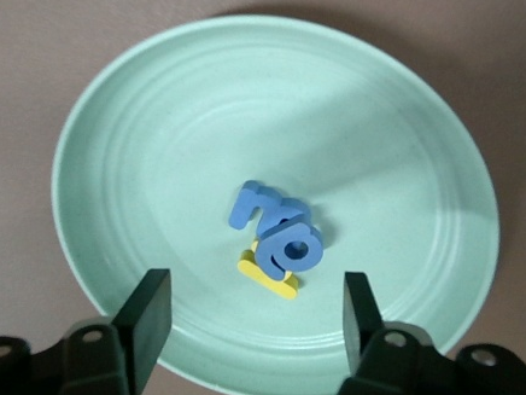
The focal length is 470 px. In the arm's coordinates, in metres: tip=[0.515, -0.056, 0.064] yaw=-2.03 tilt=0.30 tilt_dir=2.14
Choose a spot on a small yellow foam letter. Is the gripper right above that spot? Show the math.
Small yellow foam letter: at (263, 279)
Going straight down, the gripper lands at: (282, 224)
Offset right in the image ≈ -0.012 m
Offset up in the image ≈ -0.035 m
Image right, in the arm's axes = (cos(yaw), sin(yaw)) = (cos(-2.03), sin(-2.03)) = (-0.443, -0.896)
Image up, in the arm's axes = (-sin(yaw), cos(yaw)) = (0.896, -0.443)
Move = offset right × image right + offset up × image up = -0.012 × (-0.443, -0.896) + (-0.035) × (0.896, -0.443) = (-0.026, 0.026) m
Goal = tip + move = (0.515, -0.056) + (-0.026, 0.026) = (0.489, -0.030) m
Distance to move = √((-0.026)² + 0.026²) = 0.037 m
Lined up (within 0.02 m)? 0.037 ≥ 0.02, so no
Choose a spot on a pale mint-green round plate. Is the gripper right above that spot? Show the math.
Pale mint-green round plate: at (138, 149)
Going straight down, the gripper lands at: (282, 224)
Offset right in the image ≈ -0.072 m
Offset up in the image ≈ 0.031 m
Image right, in the arm's axes = (cos(yaw), sin(yaw)) = (cos(-2.03), sin(-2.03)) = (-0.443, -0.896)
Image up, in the arm's axes = (-sin(yaw), cos(yaw)) = (0.896, -0.443)
Move = offset right × image right + offset up × image up = -0.072 × (-0.443, -0.896) + 0.031 × (0.896, -0.443) = (0.060, 0.051) m
Goal = tip + move = (0.515, -0.056) + (0.060, 0.051) = (0.575, -0.005) m
Distance to move = √(0.060² + 0.051²) = 0.079 m
Lined up (within 0.02 m)? 0.079 ≥ 0.02, so no
